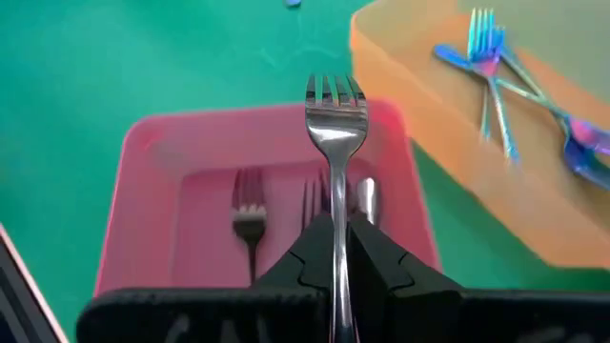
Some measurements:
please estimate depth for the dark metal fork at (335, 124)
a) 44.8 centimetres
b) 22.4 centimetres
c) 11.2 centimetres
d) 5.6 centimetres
c) 11.2 centimetres
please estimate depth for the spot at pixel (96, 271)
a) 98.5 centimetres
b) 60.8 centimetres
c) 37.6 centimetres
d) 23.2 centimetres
d) 23.2 centimetres
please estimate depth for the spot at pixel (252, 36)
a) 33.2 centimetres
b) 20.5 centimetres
a) 33.2 centimetres
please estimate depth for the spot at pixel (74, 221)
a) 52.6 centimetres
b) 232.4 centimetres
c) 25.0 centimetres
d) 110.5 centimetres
c) 25.0 centimetres
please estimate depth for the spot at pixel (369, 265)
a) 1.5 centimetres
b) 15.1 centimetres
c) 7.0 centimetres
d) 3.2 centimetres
c) 7.0 centimetres
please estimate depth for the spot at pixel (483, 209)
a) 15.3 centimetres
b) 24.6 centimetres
b) 24.6 centimetres
